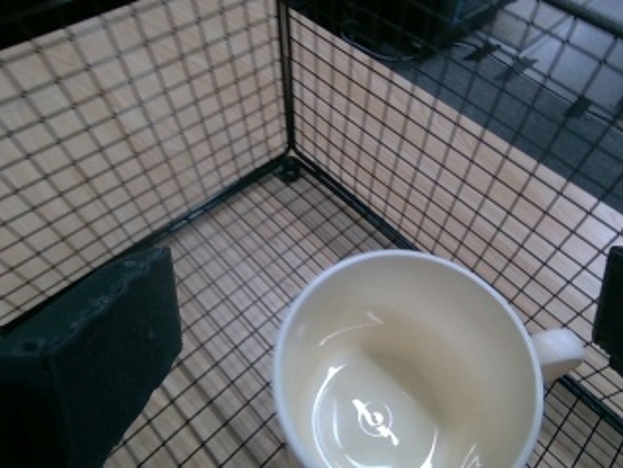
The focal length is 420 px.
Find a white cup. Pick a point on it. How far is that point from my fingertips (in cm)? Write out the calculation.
Where the fingertips would meet: at (383, 258), depth ≈ 11.2 cm
White cup: at (411, 365), depth ≈ 17.6 cm
Ahead = object depth - fingertip depth = 17.6 - 11.2 = 6.4 cm
Right of the fingertips ≈ 1.7 cm
Down from the fingertips ≈ 4.8 cm
Distance = √(ahead² + right² + down²) = √(6.4² + 1.7² + 4.8²) = 8.2 cm
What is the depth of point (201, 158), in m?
0.30
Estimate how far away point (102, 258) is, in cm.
24.9
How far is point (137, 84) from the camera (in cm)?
34.1
